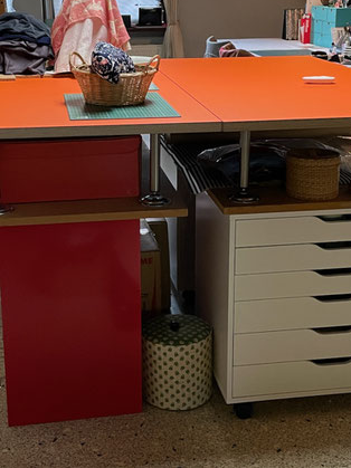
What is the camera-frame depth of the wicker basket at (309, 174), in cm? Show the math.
Opposite edges: (285, 174), (339, 174)
Real size parallel to the image plane ≈ 15.4 cm
Size in the image = 339 - 285 = 54 px
Focal length ≈ 780 px
Depth = focal length × real size / size in the image = 780 × 15.4 / 54 = 222.4 cm
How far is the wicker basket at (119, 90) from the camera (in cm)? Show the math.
Opposite edges: (71, 68), (157, 72)
Real size parallel to the image plane ≈ 24.4 cm
Size in the image = √((157 - 71)² + (72 - 68)²) = 86 px
Depth = focal length × real size / size in the image = 780 × 24.4 / 86 = 221.3 cm
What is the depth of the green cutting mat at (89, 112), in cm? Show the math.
Opposite edges: (66, 108), (171, 105)
Real size parallel to the image plane ≈ 29.3 cm
Size in the image = √((171 - 66)² + (108 - 105)²) = 105 px
Depth = focal length × real size / size in the image = 780 × 29.3 / 105 = 217.7 cm
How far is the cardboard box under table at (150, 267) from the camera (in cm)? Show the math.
Opposite edges: (147, 221), (149, 313)
Real size parallel to the image plane ≈ 32.7 cm
Size in the image = √((149 - 147)² + (313 - 221)²) = 92 px
Depth = focal length × real size / size in the image = 780 × 32.7 / 92 = 277.2 cm
